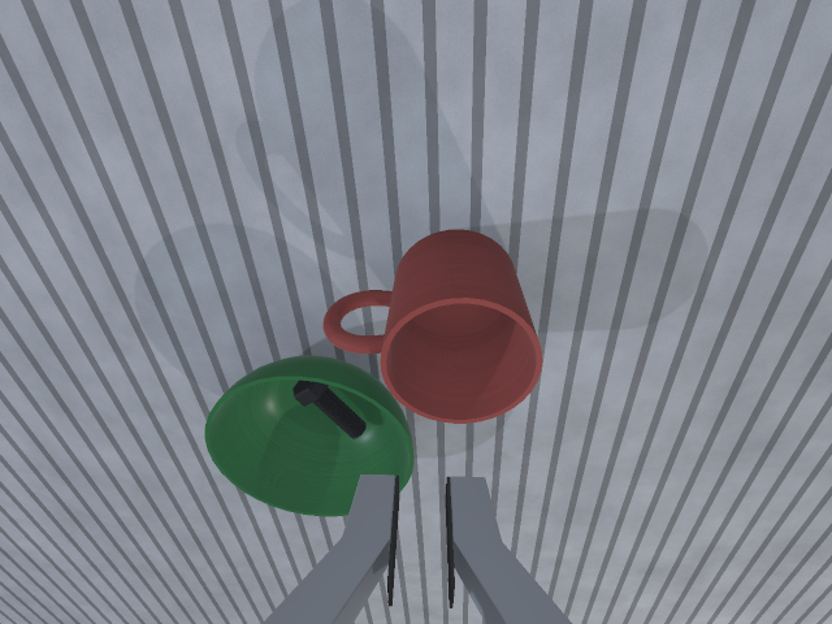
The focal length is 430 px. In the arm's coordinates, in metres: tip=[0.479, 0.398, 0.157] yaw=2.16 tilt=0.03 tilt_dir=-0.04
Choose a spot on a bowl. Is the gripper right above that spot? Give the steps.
Bowl: at (304, 441)
Going straight down, the gripper lands at: (428, 308)
Offset right in the picture ≈ -0.102 m
Offset up in the picture ≈ -0.178 m
Picture right, in the arm's axes = (cos(yaw), sin(yaw)) = (cos(2.16), sin(2.16)) = (-0.556, 0.831)
Picture up, in the arm's axes = (-sin(yaw), cos(yaw)) = (-0.831, -0.556)
Move = offset right × picture right + offset up × picture up = -0.102 × (-0.556, 0.831) + (-0.178) × (-0.831, -0.556) = (0.205, 0.014) m
New position = tip + move = (0.479, 0.398) + (0.205, 0.014) = (0.684, 0.412) m
Length of the move = √(0.205² + 0.014²) = 0.205 m
Lined up (within 0.02 m)? 0.205 ≥ 0.02, so no
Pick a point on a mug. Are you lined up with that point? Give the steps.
Mug: at (450, 341)
Going straight down, the gripper lands at: (428, 308)
Offset right in the picture ≈ 0.014 m
Offset up in the picture ≈ -0.072 m
Picture right, in the arm's axes = (cos(yaw), sin(yaw)) = (cos(2.16), sin(2.16)) = (-0.556, 0.831)
Picture up, in the arm's axes = (-sin(yaw), cos(yaw)) = (-0.831, -0.556)
Move = offset right × picture right + offset up × picture up = 0.014 × (-0.556, 0.831) + (-0.072) × (-0.831, -0.556) = (0.052, 0.052) m
New position = tip + move = (0.479, 0.398) + (0.052, 0.052) = (0.531, 0.450) m
Length of the move = √(0.052² + 0.052²) = 0.074 m
Lined up (within 0.02 m)? 0.074 ≥ 0.02, so no
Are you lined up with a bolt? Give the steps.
Bolt: at (329, 406)
Going straight down, the gripper lands at: (428, 308)
Offset right in the picture ≈ -0.072 m
Offset up in the picture ≈ -0.124 m
Picture right, in the arm's axes = (cos(yaw), sin(yaw)) = (cos(2.16), sin(2.16)) = (-0.556, 0.831)
Picture up, in the arm's axes = (-sin(yaw), cos(yaw)) = (-0.831, -0.556)
Move = offset right × picture right + offset up × picture up = -0.072 × (-0.556, 0.831) + (-0.124) × (-0.831, -0.556) = (0.143, 0.009) m
New position = tip + move = (0.479, 0.398) + (0.143, 0.009) = (0.622, 0.407) m
Length of the move = √(0.143² + 0.009²) = 0.143 m
Lined up (within 0.02 m)? 0.143 ≥ 0.02, so no
